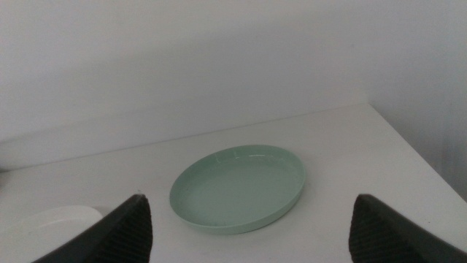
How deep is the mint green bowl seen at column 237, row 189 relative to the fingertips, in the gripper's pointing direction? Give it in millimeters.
296
